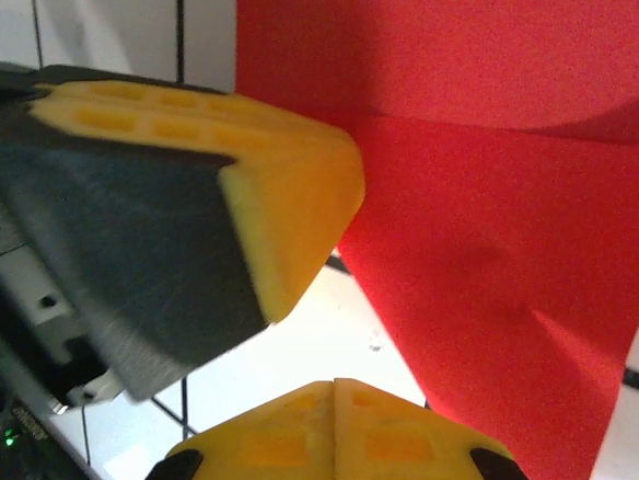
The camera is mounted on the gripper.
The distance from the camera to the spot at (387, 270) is 0.105 metres.
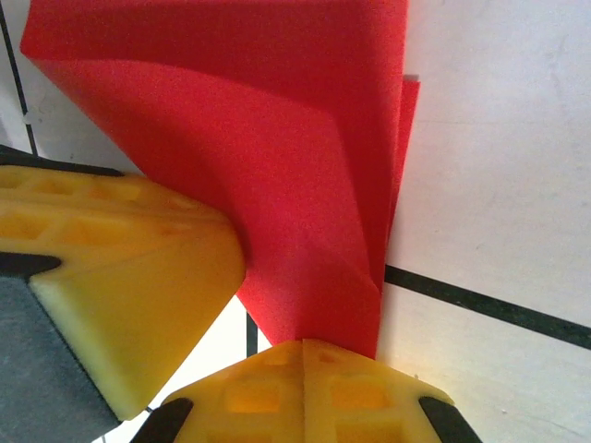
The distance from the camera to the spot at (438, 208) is 0.064 metres.
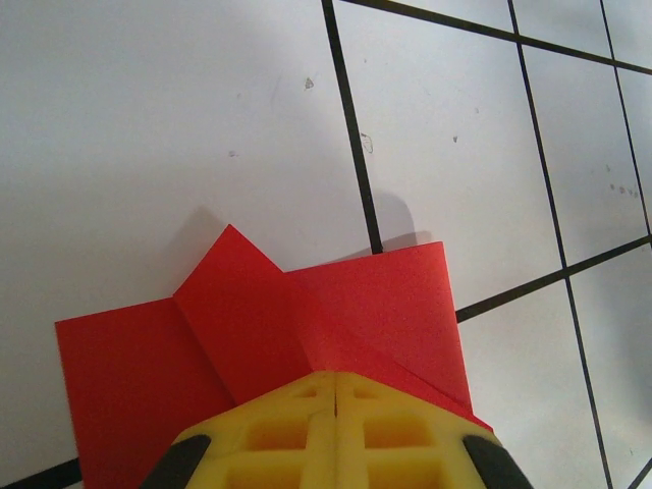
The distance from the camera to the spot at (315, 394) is 0.079 metres.
